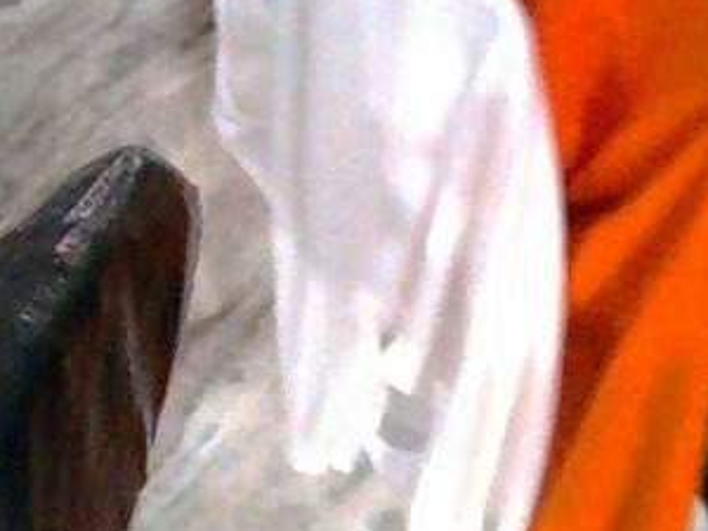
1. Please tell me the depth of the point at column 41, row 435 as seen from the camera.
Depth: 6.7 centimeters.
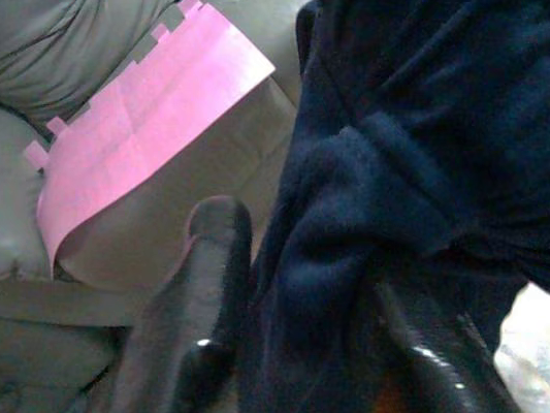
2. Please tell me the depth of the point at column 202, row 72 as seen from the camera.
Depth: 76.2 centimeters.
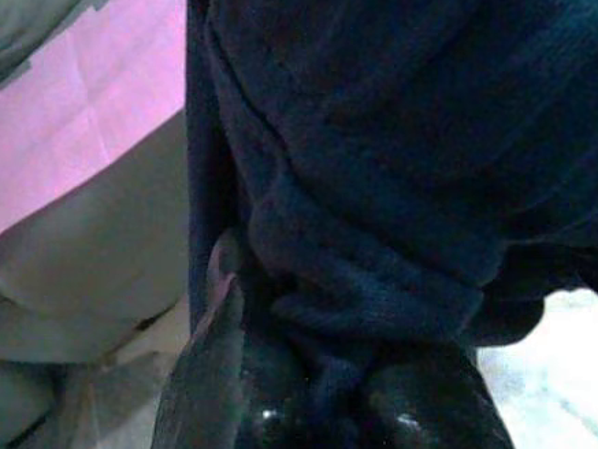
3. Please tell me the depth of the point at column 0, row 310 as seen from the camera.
Depth: 79.1 centimeters.
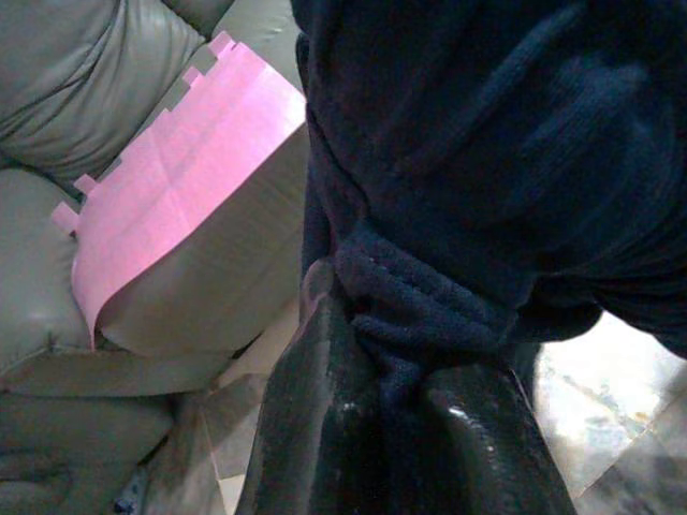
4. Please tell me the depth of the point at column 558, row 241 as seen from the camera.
Depth: 6.5 centimeters.
